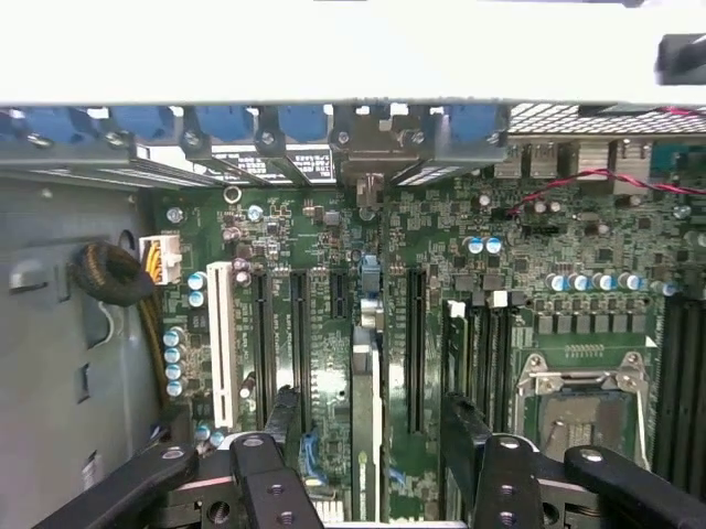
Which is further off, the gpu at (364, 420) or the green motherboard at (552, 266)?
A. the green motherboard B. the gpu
A
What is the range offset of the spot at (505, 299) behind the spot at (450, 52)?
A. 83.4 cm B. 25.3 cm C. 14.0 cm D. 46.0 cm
C
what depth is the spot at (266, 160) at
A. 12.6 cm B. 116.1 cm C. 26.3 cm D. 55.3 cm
A
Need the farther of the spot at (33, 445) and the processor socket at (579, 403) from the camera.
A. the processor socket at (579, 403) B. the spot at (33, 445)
A
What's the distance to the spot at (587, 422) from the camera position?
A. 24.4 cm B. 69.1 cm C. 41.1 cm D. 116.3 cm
A
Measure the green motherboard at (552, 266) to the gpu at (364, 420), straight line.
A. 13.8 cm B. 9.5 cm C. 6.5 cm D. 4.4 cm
A
